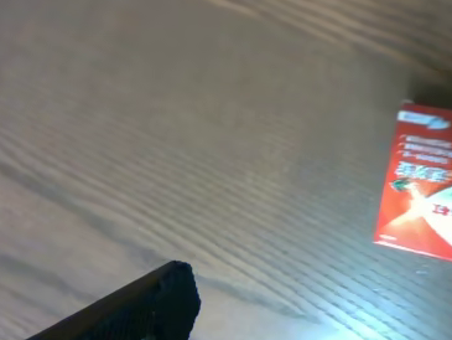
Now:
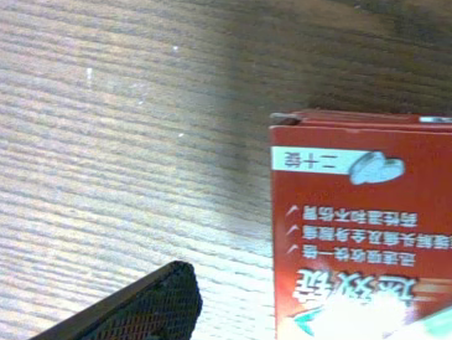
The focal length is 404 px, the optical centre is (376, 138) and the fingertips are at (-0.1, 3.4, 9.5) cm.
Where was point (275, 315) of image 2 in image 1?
[385, 180]
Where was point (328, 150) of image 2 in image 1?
[421, 114]
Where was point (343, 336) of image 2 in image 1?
[411, 193]
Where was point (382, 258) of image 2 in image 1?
[434, 159]
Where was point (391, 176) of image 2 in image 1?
[444, 127]
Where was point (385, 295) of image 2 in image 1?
[433, 176]
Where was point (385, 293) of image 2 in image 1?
[433, 175]
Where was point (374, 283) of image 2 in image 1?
[429, 170]
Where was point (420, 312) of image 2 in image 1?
[446, 184]
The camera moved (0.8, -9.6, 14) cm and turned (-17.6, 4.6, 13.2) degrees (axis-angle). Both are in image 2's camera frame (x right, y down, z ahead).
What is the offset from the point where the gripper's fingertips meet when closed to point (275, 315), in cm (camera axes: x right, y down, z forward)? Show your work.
Same point in image 1: (385, 180)
Lens distortion: small
With the camera's turn undone = (385, 180) rotated by (17.6, -4.6, -13.2) degrees = (347, 56)
Parallax in y = 56 - 315 = -259 px
Pixels from centre = 56 - 138 = -82 px
Depth = (focal length · move down - pixels from centre · move ahead) / parallax = (404 · (-9.6) - (-82) · 14) / (-259) = (-3878.4 - (-1148)) / (-259) = -2730.4 / (-259) = 10.5 cm
Right of the camera = (x - centre x) · depth / focal length = (275 - 376) · 10.5 / 404 = -2.6 cm
Down from the camera = (y - centre y) · depth / focal length = (315 - 138) · 10.5 / 404 = 4.6 cm
From the fingertips = (right, down, depth) - fingertips = (-2.6, 4.6, 10.5) - (-0.1, 3.4, 9.5) = (-2.5, 1.2, 1.0) cm
Between the fingers? maybe
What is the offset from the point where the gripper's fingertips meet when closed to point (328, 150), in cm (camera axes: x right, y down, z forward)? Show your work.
Same point in image 1: (421, 114)
Lens distortion: small
With the camera's turn undone = (421, 114) rotated by (17.6, -4.6, -13.2) degrees = (368, -22)
Parallax in y = -22 - 150 = -172 px
Pixels from centre = -22 - 138 = -160 px
Depth = (focal length · move down - pixels from centre · move ahead) / parallax = (404 · (-9.6) - (-160) · 14) / (-172) = (-3878.4 - (-2240)) / (-172) = -1638.4 / (-172) = 9.5 cm
Right of the camera = (x - centre x) · depth / focal length = (328 - 376) · 9.5 / 404 = -1.1 cm
Down from the camera = (y - centre y) · depth / focal length = (150 - 138) · 9.5 / 404 = 0.3 cm
From the fingertips = (right, down, depth) - fingertips = (-1.1, 0.3, 9.5) - (-0.1, 3.4, 9.5) = (-1.0, -3.1, 0.0) cm
Between the fingers? no
